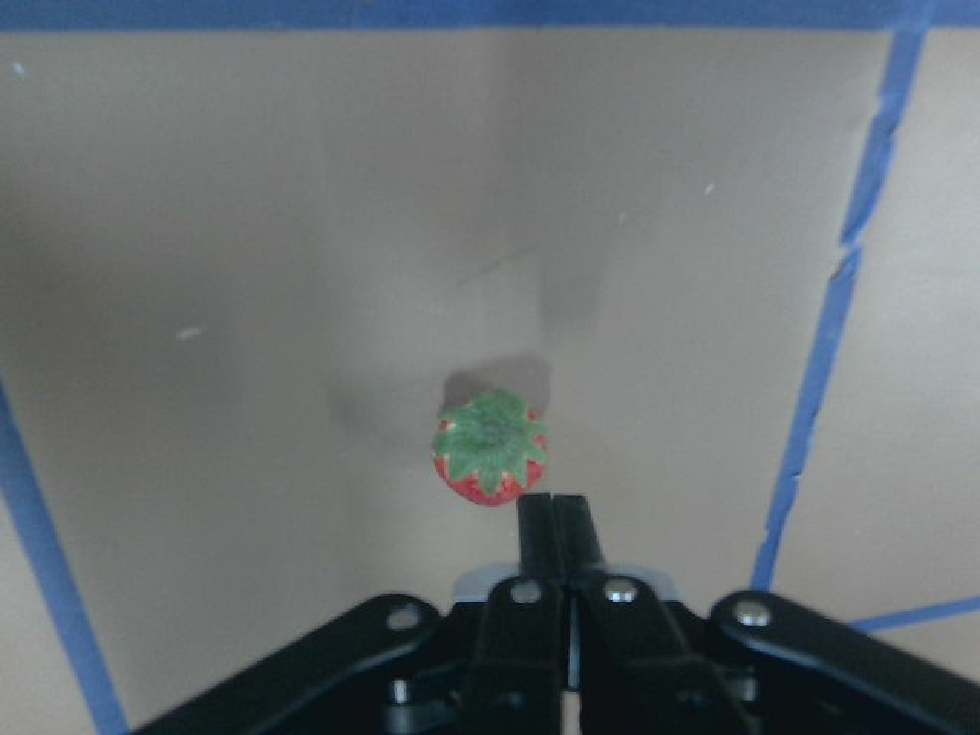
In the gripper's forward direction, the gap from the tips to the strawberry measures 4.6 cm.
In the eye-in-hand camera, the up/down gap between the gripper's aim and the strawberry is 0.5 cm up.
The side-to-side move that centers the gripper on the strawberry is 1.6 cm left.
